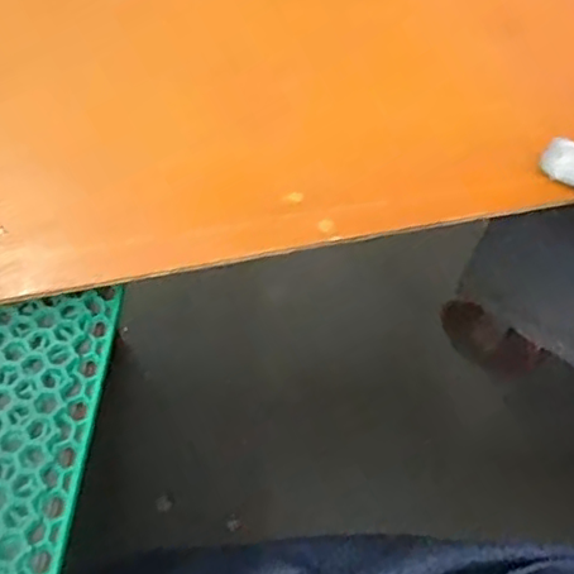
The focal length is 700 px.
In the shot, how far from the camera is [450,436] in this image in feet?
3.574

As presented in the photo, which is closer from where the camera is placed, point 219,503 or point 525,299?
point 525,299

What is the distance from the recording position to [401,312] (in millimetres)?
1087

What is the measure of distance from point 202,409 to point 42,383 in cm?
69.3

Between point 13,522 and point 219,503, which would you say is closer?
point 13,522

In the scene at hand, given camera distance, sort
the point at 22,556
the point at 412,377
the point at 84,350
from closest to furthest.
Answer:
the point at 22,556
the point at 84,350
the point at 412,377

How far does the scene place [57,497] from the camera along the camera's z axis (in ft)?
0.989

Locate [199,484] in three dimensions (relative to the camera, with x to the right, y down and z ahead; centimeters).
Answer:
(-11.9, 26.4, 97.8)

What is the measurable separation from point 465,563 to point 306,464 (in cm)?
63.3

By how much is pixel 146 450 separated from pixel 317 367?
0.915ft

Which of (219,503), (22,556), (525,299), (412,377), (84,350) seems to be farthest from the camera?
(412,377)

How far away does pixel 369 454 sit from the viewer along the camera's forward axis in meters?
1.073

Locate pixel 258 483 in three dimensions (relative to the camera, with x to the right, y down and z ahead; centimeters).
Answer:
(-4.0, 27.3, 101.8)

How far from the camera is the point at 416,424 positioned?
1.086m

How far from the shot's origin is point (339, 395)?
107.4 cm

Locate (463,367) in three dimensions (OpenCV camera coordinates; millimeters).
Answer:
(267, 120, 1089)

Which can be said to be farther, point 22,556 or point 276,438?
point 276,438

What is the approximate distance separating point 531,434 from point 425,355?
0.193 metres

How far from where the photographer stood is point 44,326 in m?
0.337

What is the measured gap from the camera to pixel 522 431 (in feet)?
3.564

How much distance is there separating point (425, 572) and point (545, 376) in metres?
0.731

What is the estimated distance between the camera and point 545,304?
865 millimetres

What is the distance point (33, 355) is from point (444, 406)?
2.794 feet
